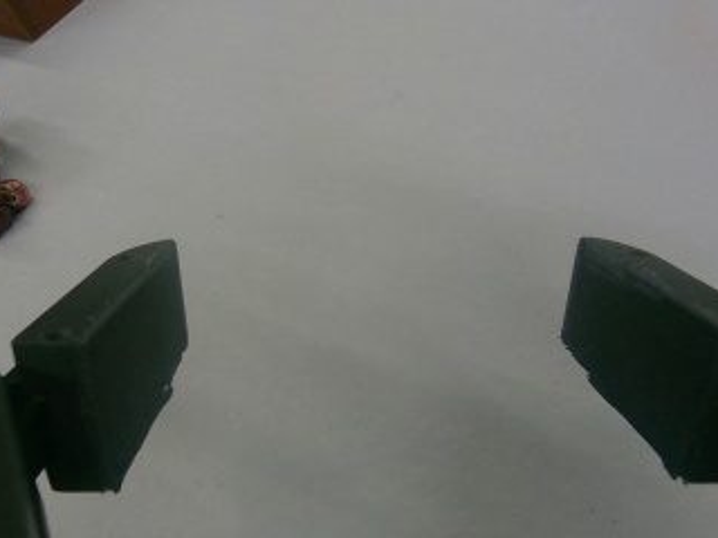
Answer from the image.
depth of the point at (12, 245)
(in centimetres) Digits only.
15.4
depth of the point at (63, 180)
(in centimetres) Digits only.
16.9
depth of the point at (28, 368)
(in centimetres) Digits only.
6.3
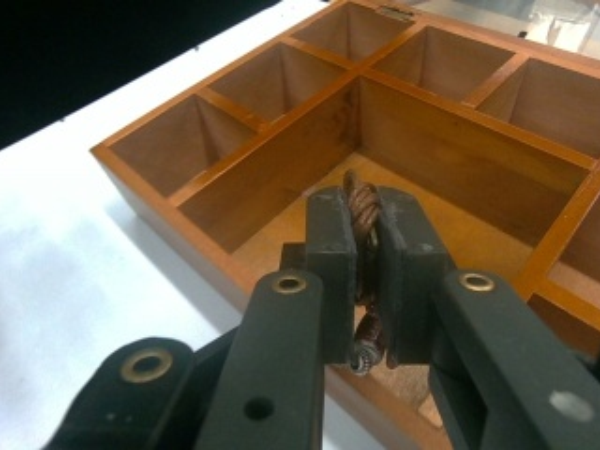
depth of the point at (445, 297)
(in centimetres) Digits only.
7.2
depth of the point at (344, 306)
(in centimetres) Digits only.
8.5
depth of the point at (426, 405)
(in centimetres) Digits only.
15.5
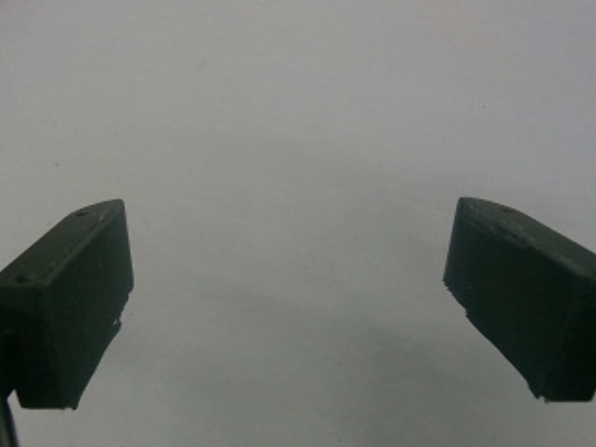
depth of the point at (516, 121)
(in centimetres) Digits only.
18.1
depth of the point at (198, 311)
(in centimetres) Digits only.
12.8
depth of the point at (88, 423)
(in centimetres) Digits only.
10.9
